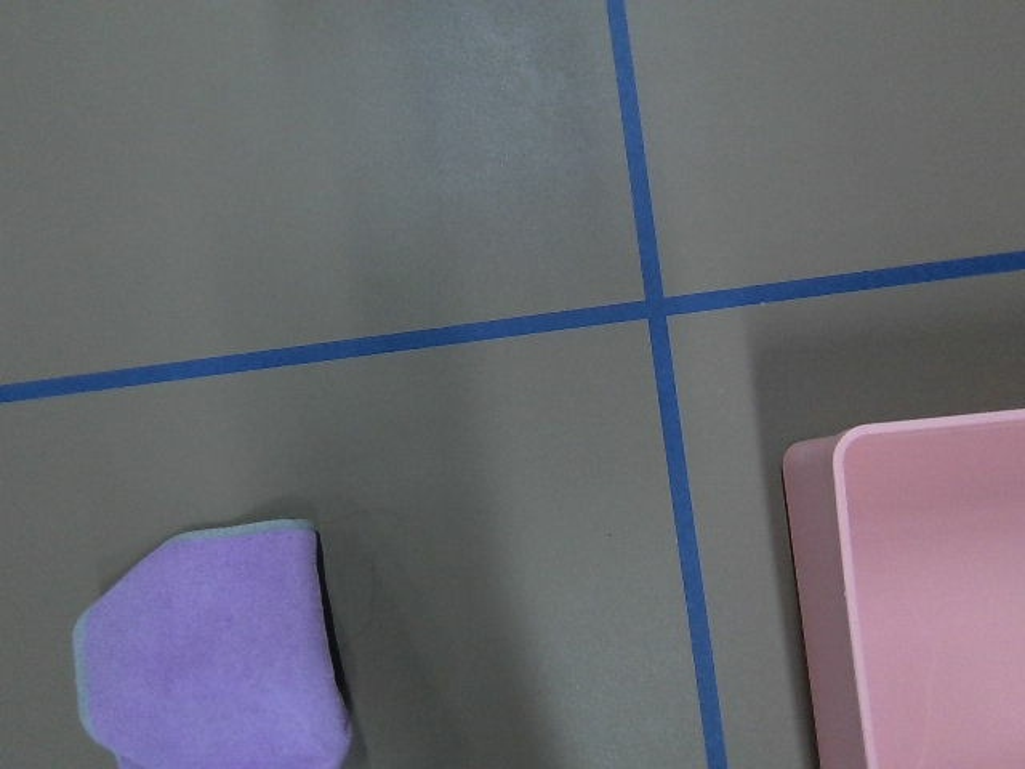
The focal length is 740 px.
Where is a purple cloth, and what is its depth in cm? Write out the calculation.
Pixel: (204, 672)
Endpoints: (78, 676), (327, 641)
Span in the image = √((327 − 78)² + (676 − 641)²) = 251 px
Real span ≈ 13.4 cm
Depth = focal length × real span ÷ span in the image = 740 × 13.4 ÷ 251 = 39.5 cm
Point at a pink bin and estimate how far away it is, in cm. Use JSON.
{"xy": [905, 508], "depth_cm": 38.4}
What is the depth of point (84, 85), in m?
0.431
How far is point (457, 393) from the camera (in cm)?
40.6
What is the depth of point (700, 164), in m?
0.406
